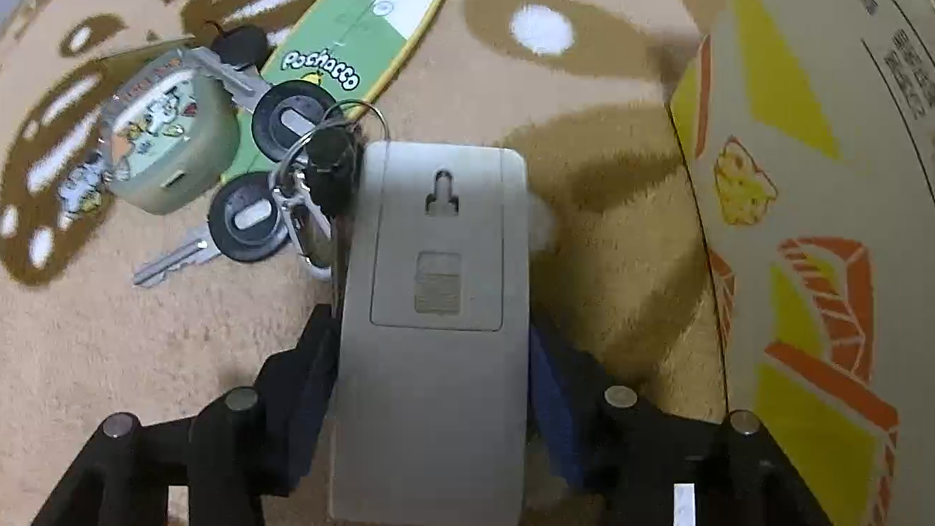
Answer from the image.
Input: I want to know how far the white charger block seen at column 429, row 393 is from the camera.
Output: The distance from the camera to the white charger block seen at column 429, row 393 is 10.0 centimetres.
Input: Looking at the picture, what's the actual width of the white charger block seen at column 429, row 393?
Output: The white charger block seen at column 429, row 393 has a width of 4.7 centimetres.
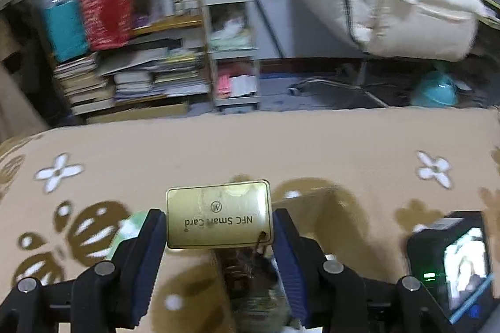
Input: I want to know how far the beige flowered blanket seen at column 51, row 205 is from the camera.
Output: The distance from the camera to the beige flowered blanket seen at column 51, row 205 is 40.6 centimetres.
Input: Looking at the picture, what's the actual width of the gold card seen at column 230, row 215?
Output: The gold card seen at column 230, row 215 has a width of 2.8 centimetres.
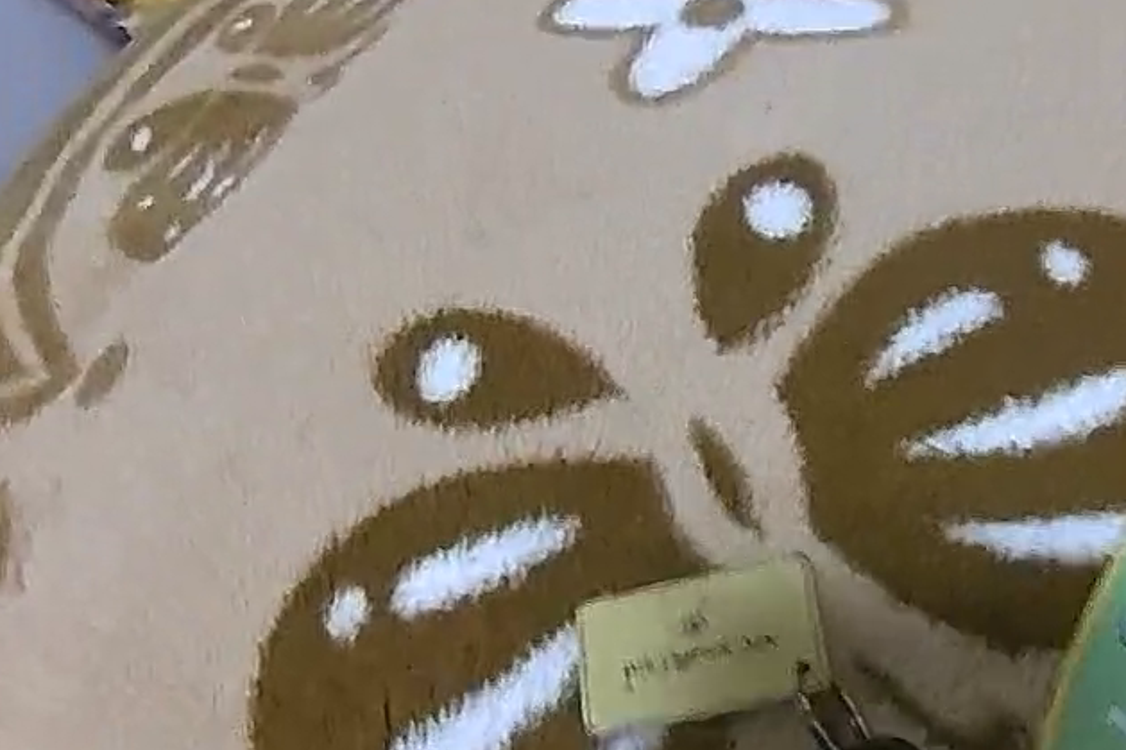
Input: I want to know how far the yellow tag seen at column 704, row 643 is from the camera.
Output: The distance from the camera to the yellow tag seen at column 704, row 643 is 22.4 centimetres.
Input: Looking at the picture, what's the actual width of the yellow tag seen at column 704, row 643?
Output: The yellow tag seen at column 704, row 643 has a width of 2.9 centimetres.
